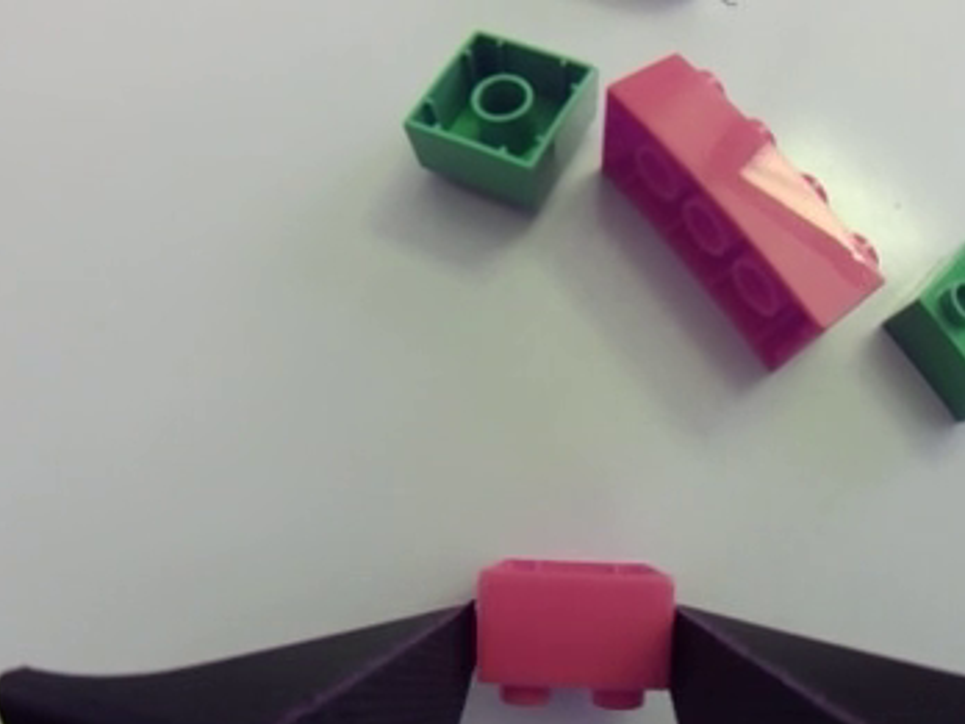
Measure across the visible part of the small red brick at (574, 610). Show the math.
Physical size: about 1.9 cm
Endpoints: (571, 690), (577, 562)
Size in the image = sqrt((577 - 571)^2 + (690 - 562)^2) = 128 px
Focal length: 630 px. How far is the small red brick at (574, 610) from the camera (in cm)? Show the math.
Depth = focal length * physical size / size in the image = 630 * 1.9 / 128 = 9.4 cm
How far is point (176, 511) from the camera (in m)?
0.132
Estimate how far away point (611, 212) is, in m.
0.138
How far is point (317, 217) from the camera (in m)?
0.139
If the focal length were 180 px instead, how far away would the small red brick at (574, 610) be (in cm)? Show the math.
Depth = focal length * physical size / size in the image = 180 * 1.9 / 128 = 2.7 cm
